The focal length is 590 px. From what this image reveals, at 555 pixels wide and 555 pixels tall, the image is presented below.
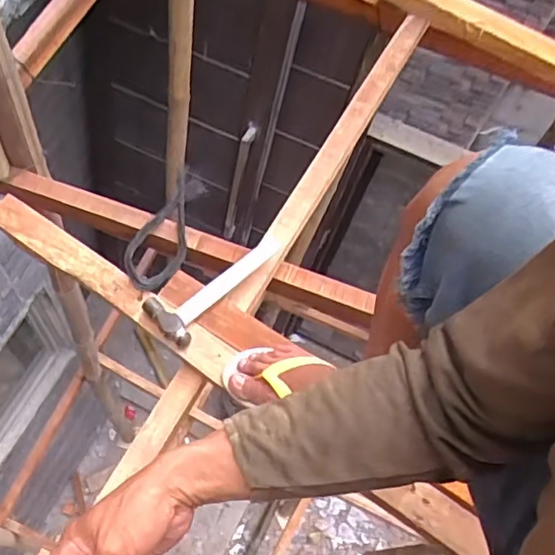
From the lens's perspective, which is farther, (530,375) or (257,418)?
(257,418)

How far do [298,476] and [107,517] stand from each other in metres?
0.148

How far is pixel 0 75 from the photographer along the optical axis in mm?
969

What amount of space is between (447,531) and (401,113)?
1897 mm

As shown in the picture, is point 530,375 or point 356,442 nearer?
point 530,375

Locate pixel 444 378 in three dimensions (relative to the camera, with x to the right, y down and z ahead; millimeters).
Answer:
(111, 71, 413)

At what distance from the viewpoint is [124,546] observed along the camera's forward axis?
39.6 cm

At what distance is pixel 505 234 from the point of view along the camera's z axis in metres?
0.425

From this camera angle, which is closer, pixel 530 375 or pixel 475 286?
pixel 530 375

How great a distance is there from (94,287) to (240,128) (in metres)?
1.708

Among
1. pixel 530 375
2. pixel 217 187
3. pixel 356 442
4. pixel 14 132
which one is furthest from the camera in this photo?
pixel 217 187

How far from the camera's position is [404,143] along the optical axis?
249.4cm

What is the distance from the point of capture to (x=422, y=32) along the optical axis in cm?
134.3

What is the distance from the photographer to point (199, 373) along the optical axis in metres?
0.863

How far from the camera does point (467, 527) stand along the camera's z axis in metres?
0.781

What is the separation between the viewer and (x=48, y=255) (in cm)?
93.0

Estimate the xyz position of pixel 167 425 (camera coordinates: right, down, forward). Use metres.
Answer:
(-0.163, 0.220, 0.829)

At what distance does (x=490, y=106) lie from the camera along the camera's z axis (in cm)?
244.4

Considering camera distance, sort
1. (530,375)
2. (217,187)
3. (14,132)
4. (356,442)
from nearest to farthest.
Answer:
(530,375), (356,442), (14,132), (217,187)

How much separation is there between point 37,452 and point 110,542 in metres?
2.319

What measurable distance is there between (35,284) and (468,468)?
1.937 metres

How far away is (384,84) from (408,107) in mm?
1249

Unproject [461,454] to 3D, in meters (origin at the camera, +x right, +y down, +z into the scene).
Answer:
(0.126, 0.126, 0.421)
